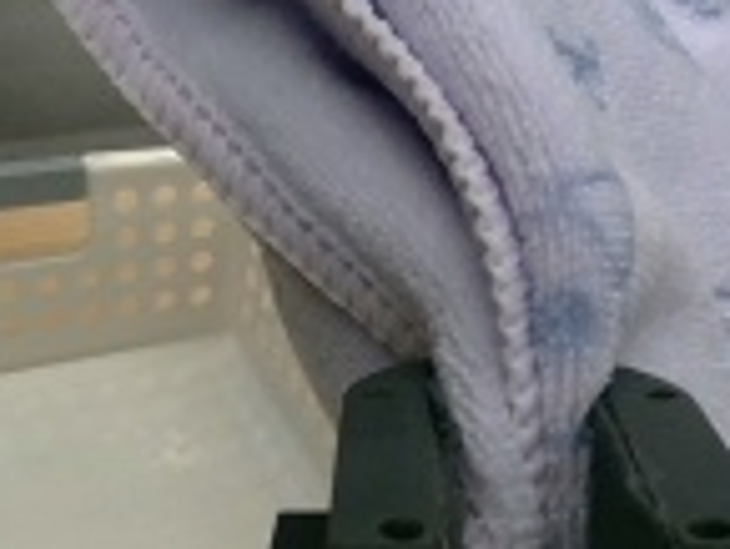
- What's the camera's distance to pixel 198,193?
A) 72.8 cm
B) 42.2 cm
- B) 42.2 cm
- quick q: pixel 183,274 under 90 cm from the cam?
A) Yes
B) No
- A) Yes
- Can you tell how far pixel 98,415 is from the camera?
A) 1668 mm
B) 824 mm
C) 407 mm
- C) 407 mm
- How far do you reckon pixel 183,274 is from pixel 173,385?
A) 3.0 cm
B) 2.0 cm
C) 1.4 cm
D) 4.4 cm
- D) 4.4 cm
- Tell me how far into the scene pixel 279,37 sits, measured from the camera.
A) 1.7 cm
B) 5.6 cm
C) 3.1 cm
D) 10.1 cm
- D) 10.1 cm
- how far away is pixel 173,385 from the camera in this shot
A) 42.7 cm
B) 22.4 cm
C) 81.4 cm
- A) 42.7 cm
